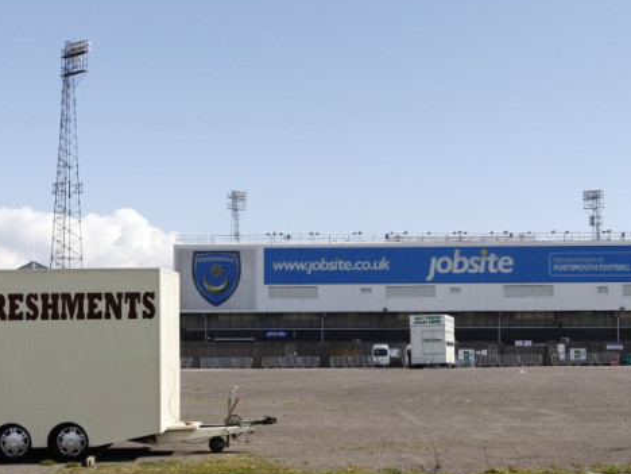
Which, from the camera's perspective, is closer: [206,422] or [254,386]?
[206,422]

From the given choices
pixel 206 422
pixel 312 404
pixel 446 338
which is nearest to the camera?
pixel 206 422

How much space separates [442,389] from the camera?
3196cm

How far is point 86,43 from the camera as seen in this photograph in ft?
255

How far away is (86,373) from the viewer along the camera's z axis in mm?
14494

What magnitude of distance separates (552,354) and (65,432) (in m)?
66.7

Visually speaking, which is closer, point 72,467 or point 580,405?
point 72,467

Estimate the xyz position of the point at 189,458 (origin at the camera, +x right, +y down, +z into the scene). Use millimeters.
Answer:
(-2129, 3749, 14496)

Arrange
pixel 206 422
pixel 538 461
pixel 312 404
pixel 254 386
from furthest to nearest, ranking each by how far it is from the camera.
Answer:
1. pixel 254 386
2. pixel 312 404
3. pixel 206 422
4. pixel 538 461

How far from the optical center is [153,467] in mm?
13451

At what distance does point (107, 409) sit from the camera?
14484mm

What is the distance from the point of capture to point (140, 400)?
47.5ft

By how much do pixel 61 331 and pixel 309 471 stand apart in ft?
16.8

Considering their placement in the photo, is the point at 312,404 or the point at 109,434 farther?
the point at 312,404

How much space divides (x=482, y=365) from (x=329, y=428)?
56.9 metres

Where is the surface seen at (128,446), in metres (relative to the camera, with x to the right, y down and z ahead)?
(-3.55, 4.00, 16.44)

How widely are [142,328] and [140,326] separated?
0.05m

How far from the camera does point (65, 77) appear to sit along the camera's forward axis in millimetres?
77246

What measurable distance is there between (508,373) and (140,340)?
38053 mm

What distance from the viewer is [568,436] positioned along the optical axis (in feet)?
52.3

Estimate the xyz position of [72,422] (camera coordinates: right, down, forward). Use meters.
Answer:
(-4.04, 3.08, 14.43)

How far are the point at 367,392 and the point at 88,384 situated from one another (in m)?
17.7

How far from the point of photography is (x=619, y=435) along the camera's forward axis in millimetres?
15991
